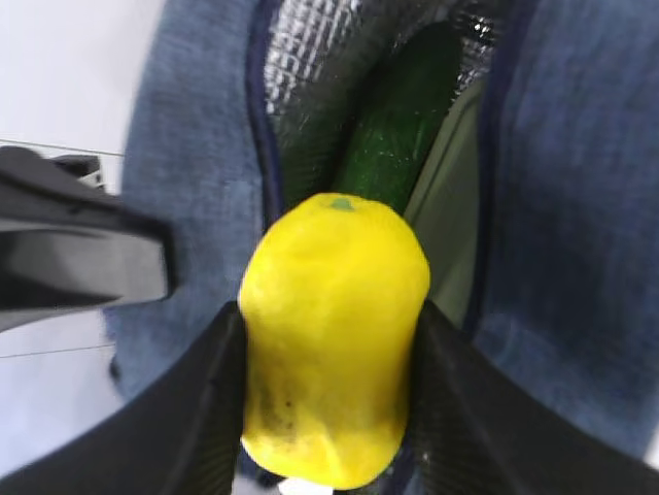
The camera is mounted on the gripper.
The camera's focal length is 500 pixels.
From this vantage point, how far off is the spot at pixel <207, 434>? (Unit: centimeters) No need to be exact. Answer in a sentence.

The scene depth at the spot at pixel <207, 434> is 7 centimeters.

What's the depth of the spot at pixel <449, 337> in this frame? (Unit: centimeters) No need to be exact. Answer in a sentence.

The depth of the spot at pixel <449, 337> is 10 centimeters.

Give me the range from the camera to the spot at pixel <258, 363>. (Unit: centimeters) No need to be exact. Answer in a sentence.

In camera coordinates, the spot at pixel <258, 363> has a depth of 10 centimeters.

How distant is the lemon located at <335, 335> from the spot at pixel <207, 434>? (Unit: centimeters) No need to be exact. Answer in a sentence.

Measured point to point, the spot at pixel <207, 434> and the lemon located at <335, 335> are 3 centimeters apart.

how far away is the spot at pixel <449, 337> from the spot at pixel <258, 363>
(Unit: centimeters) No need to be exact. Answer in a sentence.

The spot at pixel <449, 337> lies at a distance from the spot at pixel <258, 363> of about 4 centimeters.

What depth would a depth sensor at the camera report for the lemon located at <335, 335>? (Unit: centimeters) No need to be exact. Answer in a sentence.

As far as I can tell, the lemon located at <335, 335> is 9 centimeters from the camera.

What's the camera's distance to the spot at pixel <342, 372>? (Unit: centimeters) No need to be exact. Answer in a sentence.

The spot at pixel <342, 372> is at a depth of 10 centimeters.

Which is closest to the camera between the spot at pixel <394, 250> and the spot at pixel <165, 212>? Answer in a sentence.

Looking at the spot at pixel <394, 250> and the spot at pixel <165, 212>, what sits nearer the lens is the spot at pixel <394, 250>.

